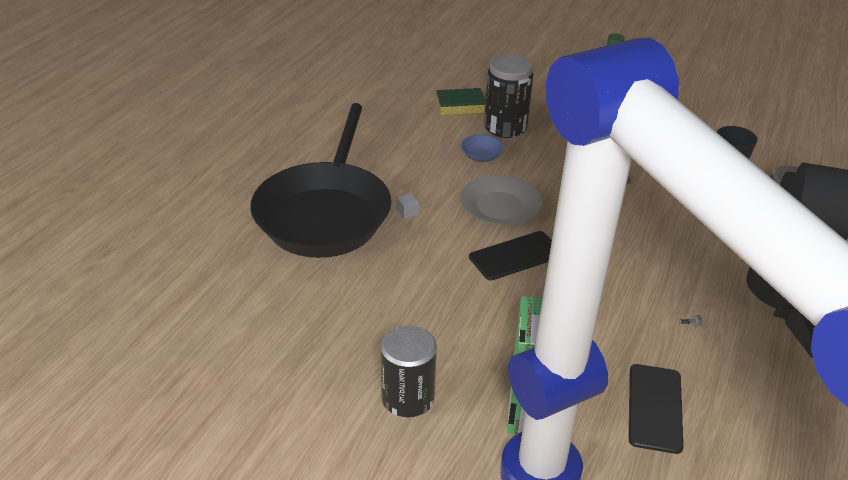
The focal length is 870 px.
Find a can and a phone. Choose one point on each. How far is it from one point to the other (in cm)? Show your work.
Can: pixel (408, 371), depth ~ 112.3 cm
Phone: pixel (512, 255), depth ~ 144.6 cm
Gap in the image plane ~ 22.0 cm
Depth gap = 144.6 - 112.3 = 32.3 cm
Straight-line distance = sqrt(gap in the image plane**2 + depth gap**2) = sqrt(22.0**2 + 32.3**2) = 39.1 cm
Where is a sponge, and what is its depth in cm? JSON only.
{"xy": [460, 101], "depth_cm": 179.8}
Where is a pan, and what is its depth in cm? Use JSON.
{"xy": [322, 203], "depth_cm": 155.2}
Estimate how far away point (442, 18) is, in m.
2.162
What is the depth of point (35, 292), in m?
1.363
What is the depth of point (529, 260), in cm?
143.7
